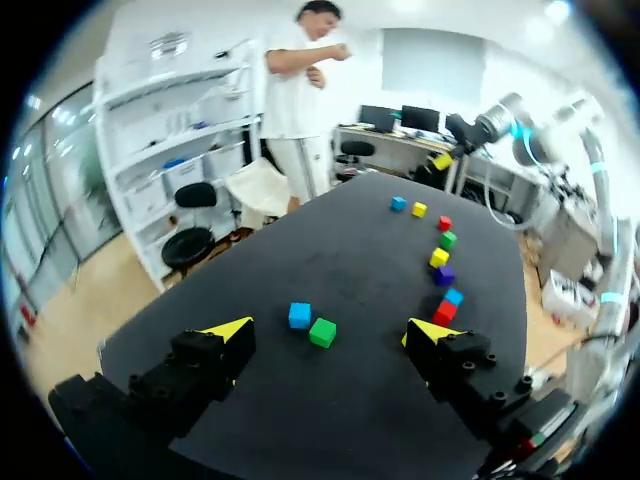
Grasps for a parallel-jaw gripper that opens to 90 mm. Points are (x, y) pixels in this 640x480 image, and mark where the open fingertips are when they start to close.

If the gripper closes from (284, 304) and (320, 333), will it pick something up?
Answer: No

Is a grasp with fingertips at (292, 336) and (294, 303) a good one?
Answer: Yes

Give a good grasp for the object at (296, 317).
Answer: [[279, 313], [324, 315]]

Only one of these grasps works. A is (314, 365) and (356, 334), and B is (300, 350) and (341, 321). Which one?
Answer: B

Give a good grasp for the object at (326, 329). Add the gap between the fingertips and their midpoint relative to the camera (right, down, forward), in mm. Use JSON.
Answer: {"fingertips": [[309, 352], [336, 321]], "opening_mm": 69, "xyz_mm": [-10, 139, 298]}

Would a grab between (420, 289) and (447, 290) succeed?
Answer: No

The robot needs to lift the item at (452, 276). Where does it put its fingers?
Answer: [[427, 276], [456, 280]]

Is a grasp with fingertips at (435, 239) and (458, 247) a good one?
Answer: Yes

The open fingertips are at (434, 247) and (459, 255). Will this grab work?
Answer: No

